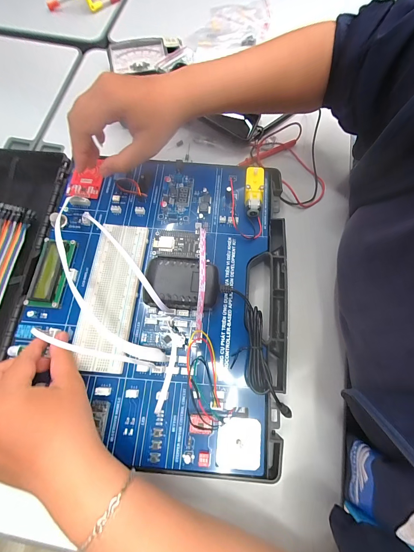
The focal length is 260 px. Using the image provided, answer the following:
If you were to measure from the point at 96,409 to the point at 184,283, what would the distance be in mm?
151

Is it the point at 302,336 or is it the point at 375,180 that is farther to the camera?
the point at 302,336

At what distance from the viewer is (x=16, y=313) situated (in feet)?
0.955

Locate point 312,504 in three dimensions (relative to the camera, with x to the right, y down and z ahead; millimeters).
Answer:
(110, 235, 265)

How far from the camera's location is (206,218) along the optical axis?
32.3cm

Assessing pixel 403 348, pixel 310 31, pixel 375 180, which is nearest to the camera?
pixel 403 348

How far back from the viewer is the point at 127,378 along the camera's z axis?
27.4 centimetres

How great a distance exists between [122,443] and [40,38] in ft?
2.189

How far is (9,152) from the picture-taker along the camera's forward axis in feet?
1.177

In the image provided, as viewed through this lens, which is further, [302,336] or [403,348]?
[302,336]

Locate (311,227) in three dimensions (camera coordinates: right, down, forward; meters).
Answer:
(0.152, -0.071, 0.355)

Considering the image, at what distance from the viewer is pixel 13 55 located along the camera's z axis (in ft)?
1.568

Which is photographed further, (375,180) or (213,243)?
(213,243)

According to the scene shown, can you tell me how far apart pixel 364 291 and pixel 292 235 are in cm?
14.5

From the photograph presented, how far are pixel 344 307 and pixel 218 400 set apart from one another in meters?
0.161

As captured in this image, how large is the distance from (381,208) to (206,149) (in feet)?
0.907

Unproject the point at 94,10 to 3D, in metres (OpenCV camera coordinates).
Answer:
(-0.215, -0.515, 0.491)

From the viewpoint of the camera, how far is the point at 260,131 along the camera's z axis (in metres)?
0.391

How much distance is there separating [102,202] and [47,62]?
37.9 centimetres

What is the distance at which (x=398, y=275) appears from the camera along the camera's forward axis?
19.8cm

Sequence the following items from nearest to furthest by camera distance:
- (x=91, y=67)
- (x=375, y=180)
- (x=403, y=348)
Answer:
(x=403, y=348) < (x=375, y=180) < (x=91, y=67)

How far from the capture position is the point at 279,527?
0.262m

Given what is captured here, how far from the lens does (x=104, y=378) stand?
274 millimetres
